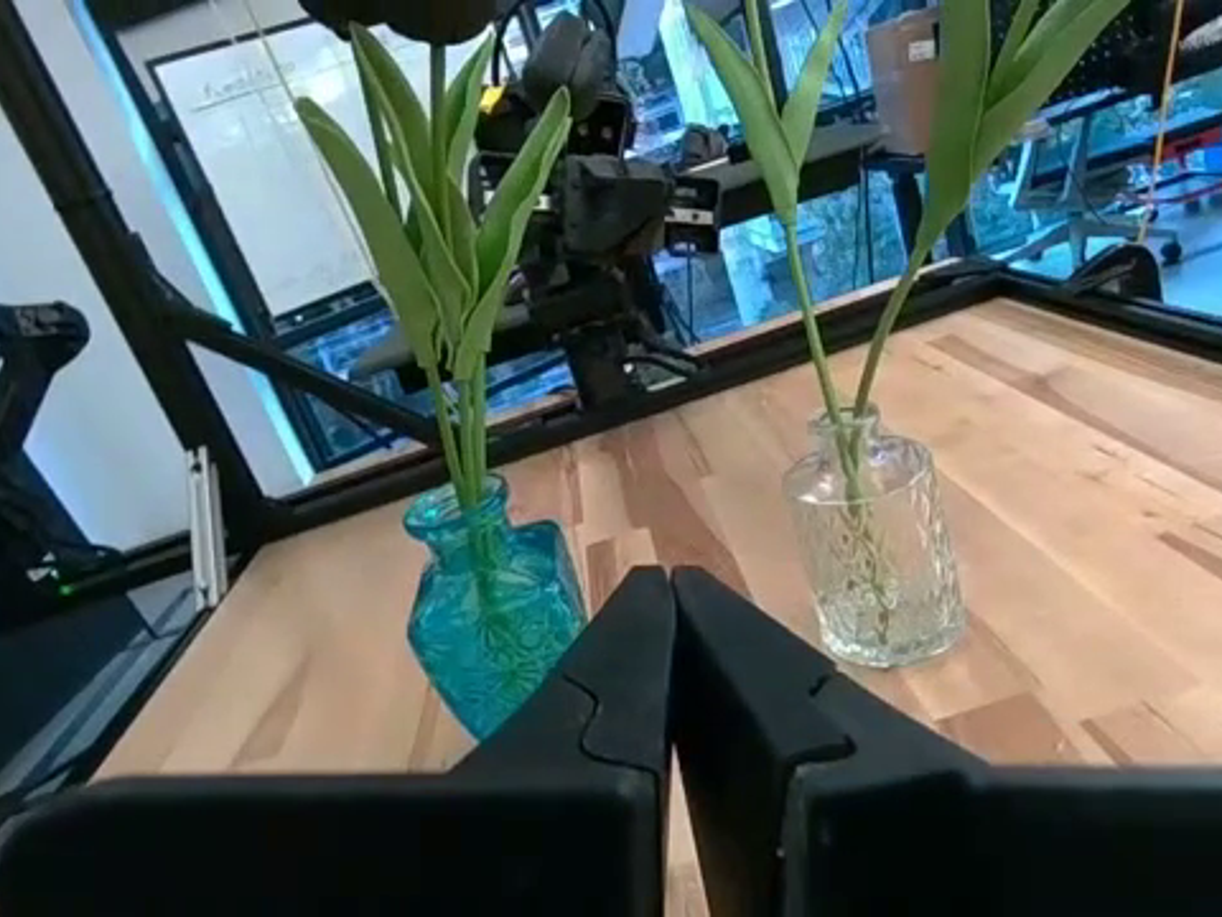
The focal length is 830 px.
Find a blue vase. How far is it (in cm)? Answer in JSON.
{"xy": [495, 625], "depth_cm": 33.2}
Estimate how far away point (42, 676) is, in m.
2.503
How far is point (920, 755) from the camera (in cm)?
6.0
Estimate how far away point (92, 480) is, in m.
3.283
